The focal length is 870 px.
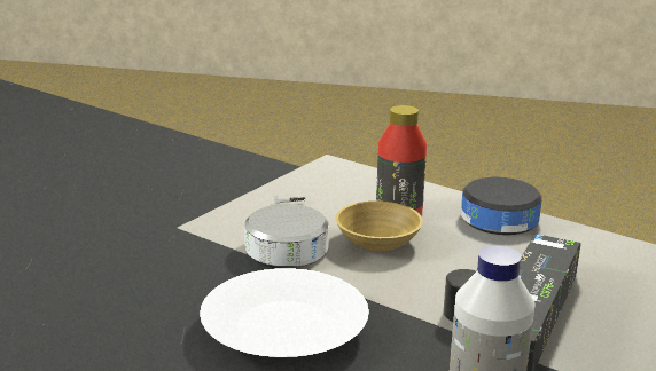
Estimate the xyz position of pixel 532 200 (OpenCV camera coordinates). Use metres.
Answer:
(0.217, 0.017, 0.933)

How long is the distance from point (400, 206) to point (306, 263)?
0.444 feet

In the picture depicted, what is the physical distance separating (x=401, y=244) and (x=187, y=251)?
8.62 inches

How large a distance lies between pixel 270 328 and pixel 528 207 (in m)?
0.33

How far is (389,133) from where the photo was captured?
36.76 inches

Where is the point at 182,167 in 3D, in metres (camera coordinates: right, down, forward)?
(-0.183, -0.022, 1.100)

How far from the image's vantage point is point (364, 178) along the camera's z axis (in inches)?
42.32

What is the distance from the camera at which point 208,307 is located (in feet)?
2.48

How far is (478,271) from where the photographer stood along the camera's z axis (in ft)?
2.07

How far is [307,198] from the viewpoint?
1016 mm

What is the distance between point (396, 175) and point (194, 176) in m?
0.27

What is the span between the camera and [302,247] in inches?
33.51

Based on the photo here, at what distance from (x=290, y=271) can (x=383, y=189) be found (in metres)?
0.18

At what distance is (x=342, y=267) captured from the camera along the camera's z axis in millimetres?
865

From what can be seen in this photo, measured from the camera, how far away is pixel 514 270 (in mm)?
620

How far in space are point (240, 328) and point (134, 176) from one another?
380 mm

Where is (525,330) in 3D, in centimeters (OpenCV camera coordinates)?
(14.2, 10.4, 63.0)

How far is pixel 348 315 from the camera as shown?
0.76m
